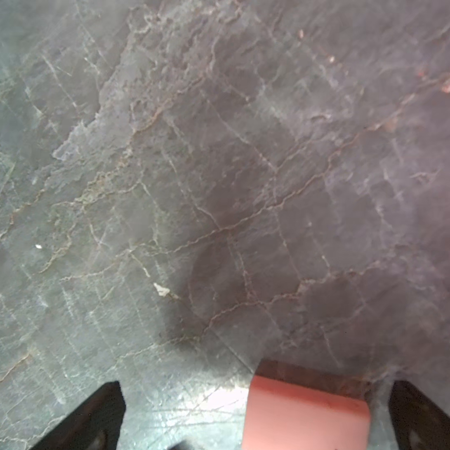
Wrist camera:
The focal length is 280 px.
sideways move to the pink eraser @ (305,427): 2 cm right.
